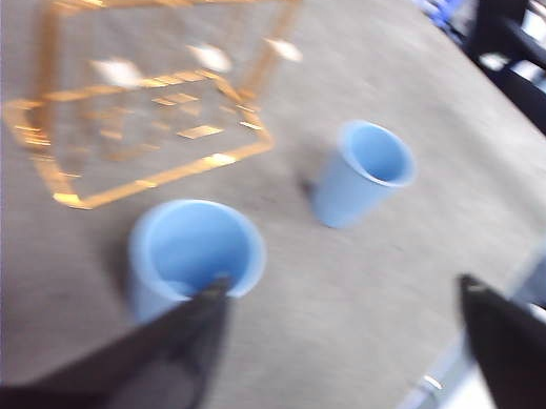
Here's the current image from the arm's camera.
Relative to where the hand is now, is the pale blue ribbed plastic cup near (187, 242) left or right? left
How far ahead along the tool axis is the pale blue ribbed plastic cup near (187, 242) from the TCP? 23.5 cm
